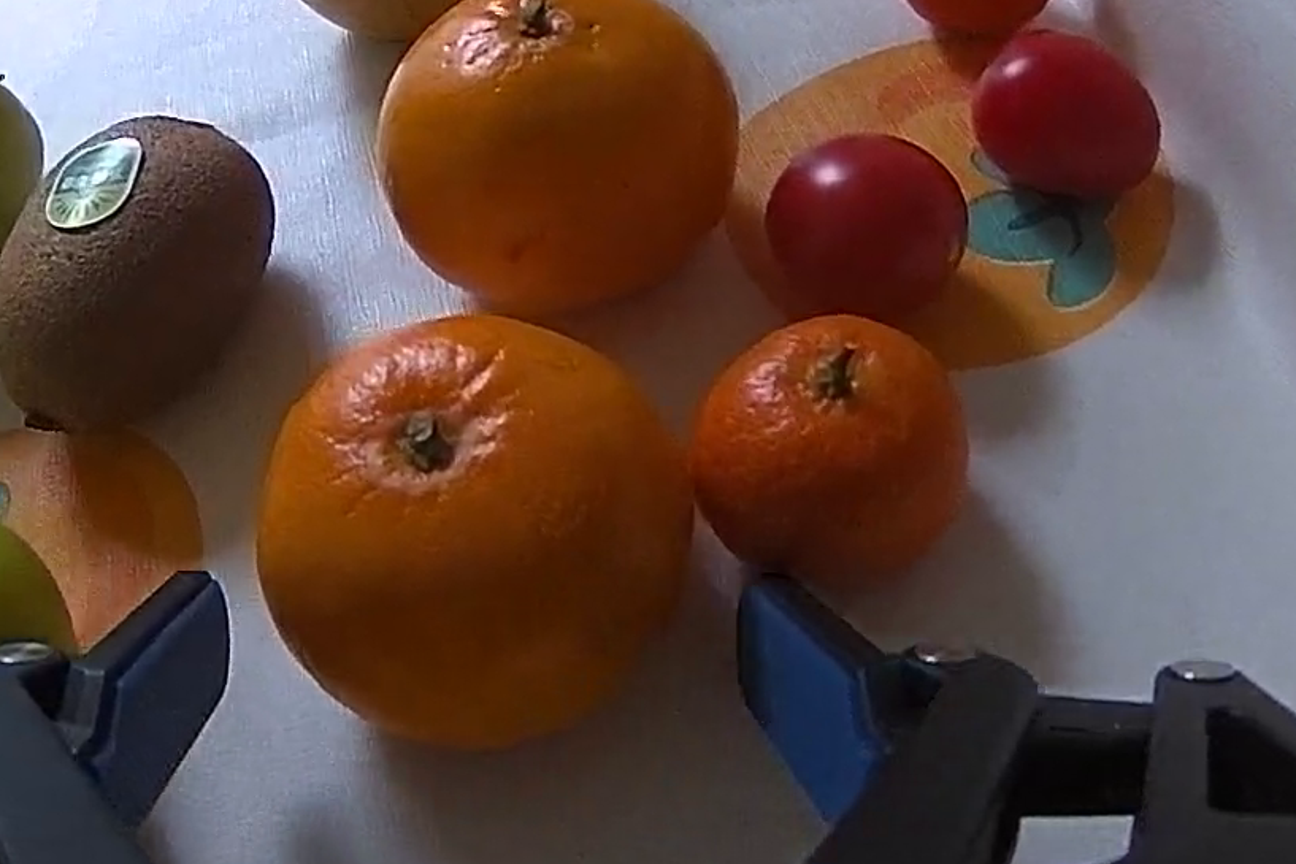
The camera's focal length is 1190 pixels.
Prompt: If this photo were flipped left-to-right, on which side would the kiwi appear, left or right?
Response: right

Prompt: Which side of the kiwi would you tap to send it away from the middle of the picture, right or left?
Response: right

